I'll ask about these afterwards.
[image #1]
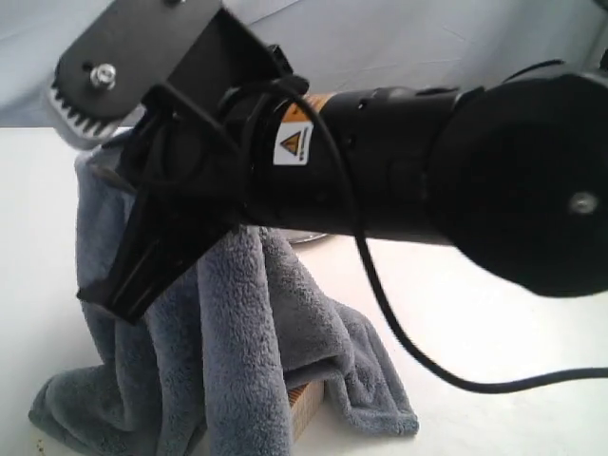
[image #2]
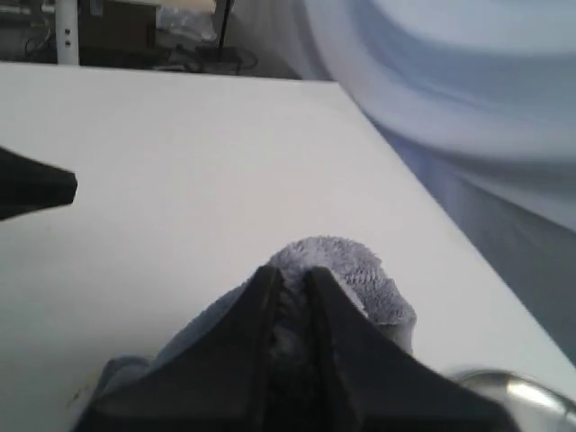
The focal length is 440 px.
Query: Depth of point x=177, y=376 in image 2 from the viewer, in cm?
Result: 6.4 centimetres
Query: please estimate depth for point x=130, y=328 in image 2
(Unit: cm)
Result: 43.2 centimetres
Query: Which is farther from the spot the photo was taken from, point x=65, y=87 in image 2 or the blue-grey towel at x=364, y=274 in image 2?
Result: point x=65, y=87 in image 2
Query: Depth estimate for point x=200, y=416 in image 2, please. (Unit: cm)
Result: 5.1 centimetres
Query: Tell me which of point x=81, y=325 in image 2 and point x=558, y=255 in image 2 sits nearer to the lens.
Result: point x=81, y=325 in image 2
